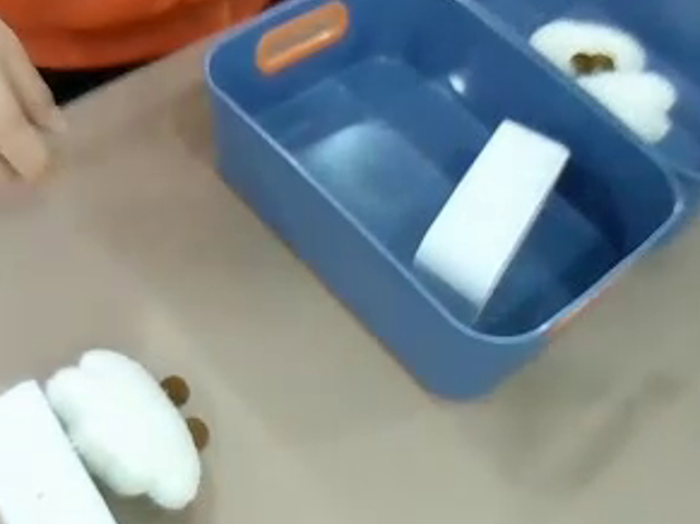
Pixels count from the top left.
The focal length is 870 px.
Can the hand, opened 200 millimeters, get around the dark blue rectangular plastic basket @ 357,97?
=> Nope.
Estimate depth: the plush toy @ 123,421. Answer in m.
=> Looks like 0.456 meters.
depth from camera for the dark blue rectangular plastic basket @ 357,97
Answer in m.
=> It's roughly 0.641 meters from the lens.
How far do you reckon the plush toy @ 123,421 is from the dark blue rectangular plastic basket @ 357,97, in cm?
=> It comes to 32.1 centimeters.
